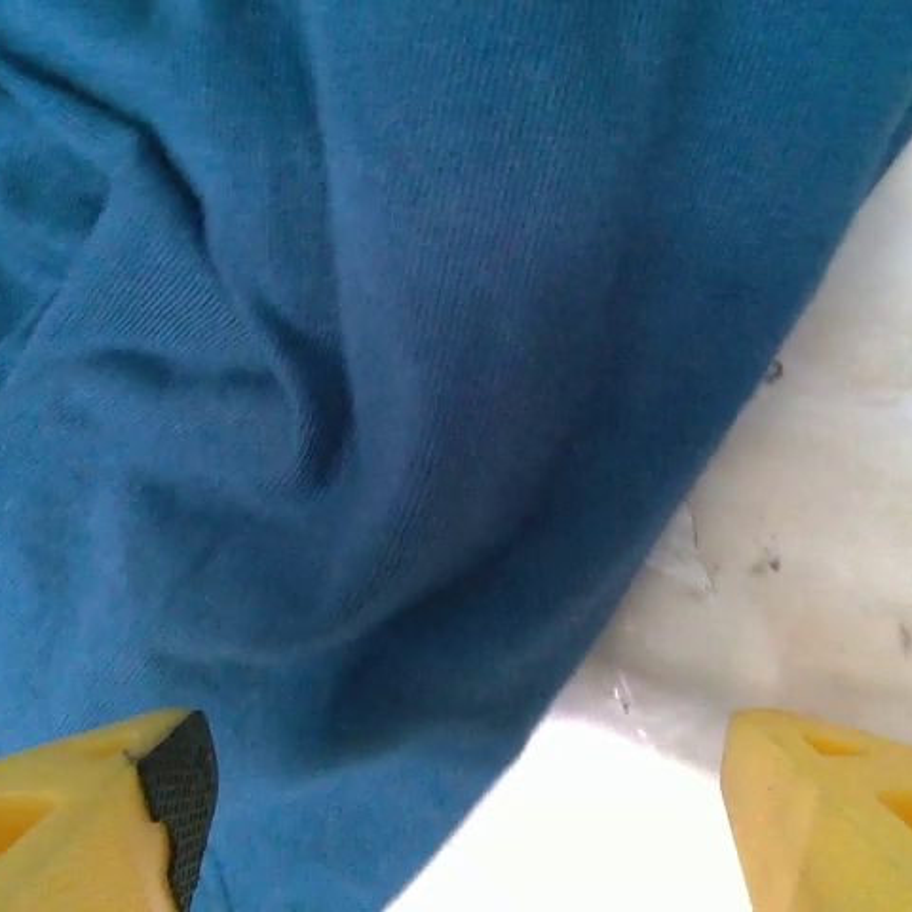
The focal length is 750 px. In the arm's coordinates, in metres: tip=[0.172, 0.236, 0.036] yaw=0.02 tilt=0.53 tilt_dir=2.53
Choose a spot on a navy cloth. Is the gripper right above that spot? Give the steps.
Navy cloth: pixel (308, 342)
Where the gripper would land: (509, 700)
Offset right in the image ≈ -0.027 m
Offset up in the image ≈ 0.050 m
Image right, in the arm's axes = (cos(yaw), sin(yaw)) = (cos(0.02), sin(0.02)) = (1.000, 0.020)
Image up, in the arm's axes = (-sin(yaw), cos(yaw)) = (-0.020, 1.000)
Move = offset right · image right + offset up · image up = -0.027 · (1.000, 0.020) + 0.050 · (-0.020, 1.000) = (-0.028, 0.049) m
Goal = tip + move = (0.172, 0.236) + (-0.028, 0.049) = (0.144, 0.285) m
Distance to move = √((-0.028)² + 0.049²) = 0.056 m
Lined up (within 0.02 m)? 0.056 ≥ 0.02, so no
